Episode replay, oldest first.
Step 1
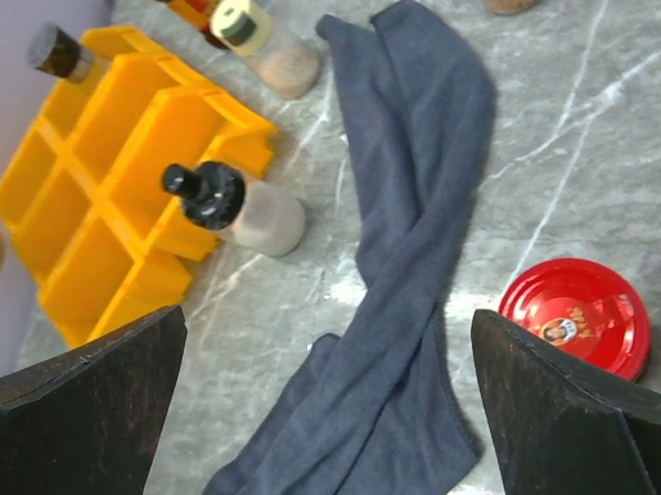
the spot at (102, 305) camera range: 0.63 meters.
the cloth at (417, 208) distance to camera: 0.42 meters.
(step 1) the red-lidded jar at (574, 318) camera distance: 0.23 meters.
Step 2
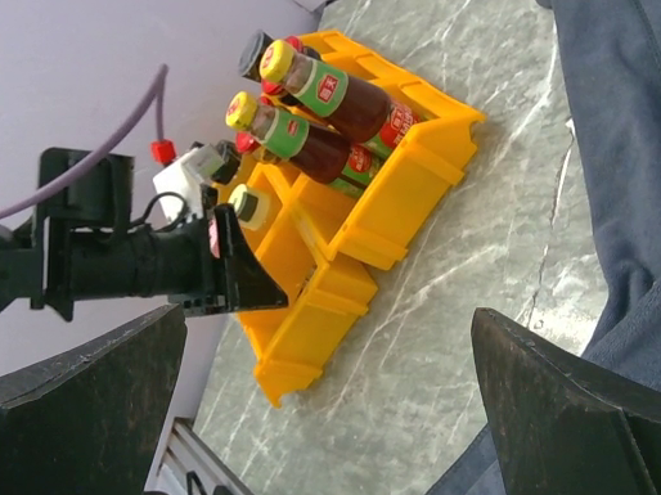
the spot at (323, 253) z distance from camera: 0.46 meters.
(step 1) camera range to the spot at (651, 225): 0.34 meters.
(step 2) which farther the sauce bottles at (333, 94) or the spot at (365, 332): The spot at (365, 332).
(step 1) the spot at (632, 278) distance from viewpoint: 0.34 meters.
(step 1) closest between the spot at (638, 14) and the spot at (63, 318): The spot at (638, 14).
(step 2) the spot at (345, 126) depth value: 0.44 meters.
